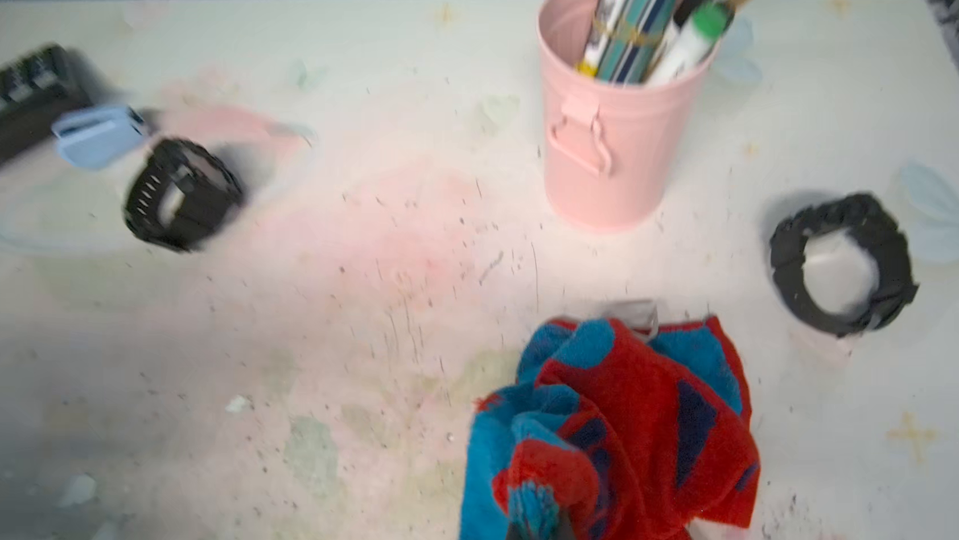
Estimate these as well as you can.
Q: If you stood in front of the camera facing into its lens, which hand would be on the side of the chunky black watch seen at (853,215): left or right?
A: left
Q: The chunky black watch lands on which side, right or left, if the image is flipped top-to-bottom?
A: right
